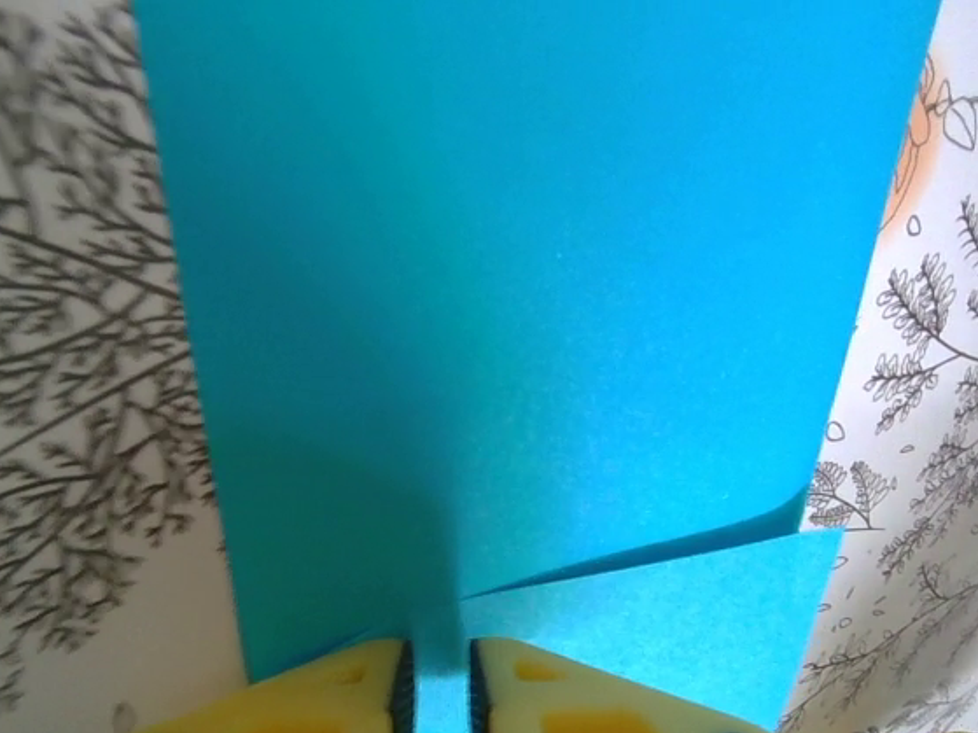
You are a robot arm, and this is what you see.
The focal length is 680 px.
I'm trying to aim at the paper at pixel x=527, y=294 — tell me the sideways and up/down shift.
1) right by 1.0 cm and down by 5.0 cm 2) right by 1.0 cm and up by 5.0 cm

2

Find the left/right offset of the slit at pixel x=758, y=532 relative to the tips of the gripper.
1) right by 5.8 cm 2) left by 5.8 cm

1

How far in the gripper's pointing direction does the slit at pixel x=758, y=532 lie beyond the fingertips?
1) 3.3 cm 2) 5.5 cm

1

Would a 2 cm advance of the TCP along its approach vector fall short of the paper at pixel x=527, y=294?
1) No 2) Yes

1

